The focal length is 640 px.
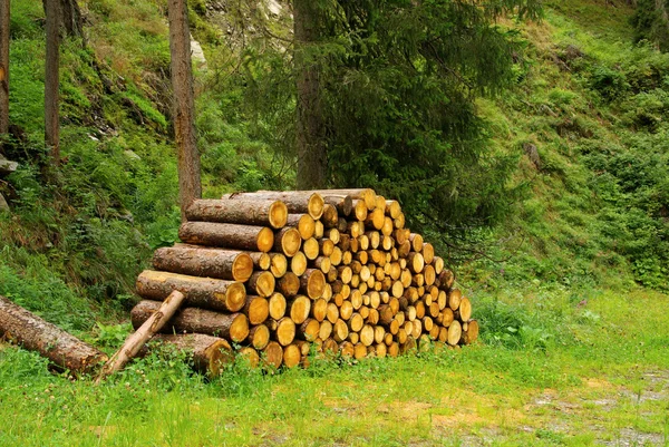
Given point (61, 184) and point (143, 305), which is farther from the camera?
point (61, 184)

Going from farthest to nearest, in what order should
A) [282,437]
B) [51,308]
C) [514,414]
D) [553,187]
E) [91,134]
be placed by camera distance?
[553,187] → [91,134] → [51,308] → [514,414] → [282,437]

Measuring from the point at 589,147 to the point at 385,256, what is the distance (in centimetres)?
2010

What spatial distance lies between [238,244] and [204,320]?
3.13ft

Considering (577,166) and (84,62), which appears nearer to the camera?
(84,62)

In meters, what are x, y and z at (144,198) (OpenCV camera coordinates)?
(-3.80, -0.49, 12.73)

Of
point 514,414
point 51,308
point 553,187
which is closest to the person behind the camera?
point 514,414

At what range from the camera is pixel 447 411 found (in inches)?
224

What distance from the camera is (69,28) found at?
51.4 feet

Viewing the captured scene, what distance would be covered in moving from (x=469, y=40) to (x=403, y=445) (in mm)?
7885

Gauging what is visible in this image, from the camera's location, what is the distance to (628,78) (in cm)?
2916

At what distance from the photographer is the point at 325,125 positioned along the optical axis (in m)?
10.9

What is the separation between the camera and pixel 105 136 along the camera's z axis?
1402 cm

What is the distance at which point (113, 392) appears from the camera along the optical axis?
5047mm

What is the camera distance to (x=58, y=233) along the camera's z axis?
10.4 m

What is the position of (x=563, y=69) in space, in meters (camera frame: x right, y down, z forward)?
(10.62, -7.13, 29.53)

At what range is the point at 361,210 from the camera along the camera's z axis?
312 inches

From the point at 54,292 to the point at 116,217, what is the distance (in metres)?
3.09

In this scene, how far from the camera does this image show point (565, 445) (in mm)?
4977

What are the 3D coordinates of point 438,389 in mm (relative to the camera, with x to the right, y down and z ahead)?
(1056, 1682, 6453)

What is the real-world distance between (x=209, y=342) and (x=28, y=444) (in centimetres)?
225

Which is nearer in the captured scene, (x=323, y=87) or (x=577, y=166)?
(x=323, y=87)

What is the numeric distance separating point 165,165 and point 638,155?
61.3 ft
